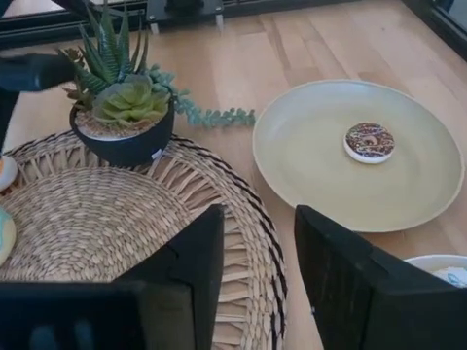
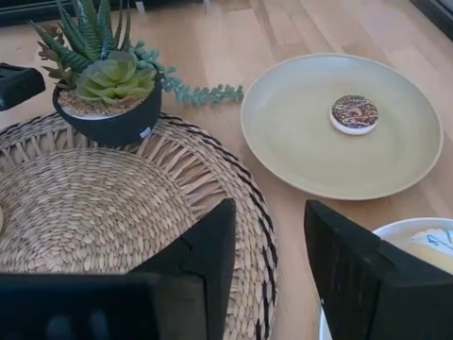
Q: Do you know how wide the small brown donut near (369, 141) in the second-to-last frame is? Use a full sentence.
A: The physical width of the small brown donut near (369, 141) in the second-to-last frame comes out to 48 mm.
